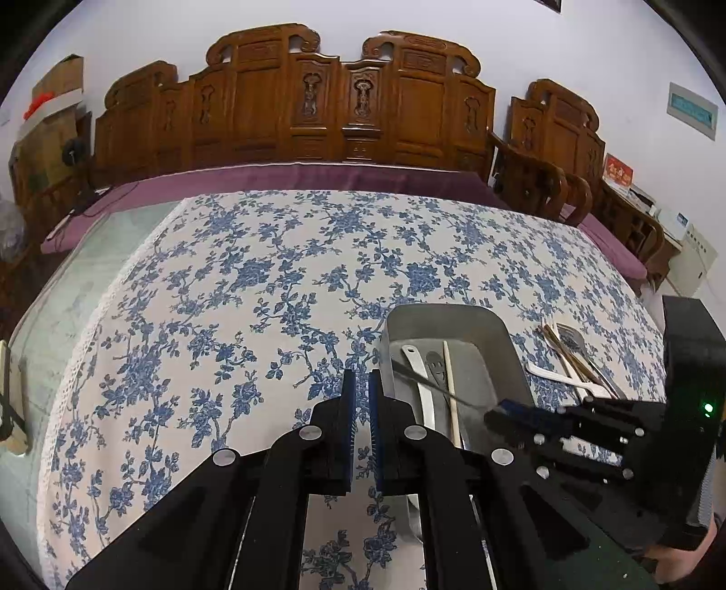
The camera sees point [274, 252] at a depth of 15 inches.
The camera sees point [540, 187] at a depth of 28 inches.
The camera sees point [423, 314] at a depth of 11 inches.
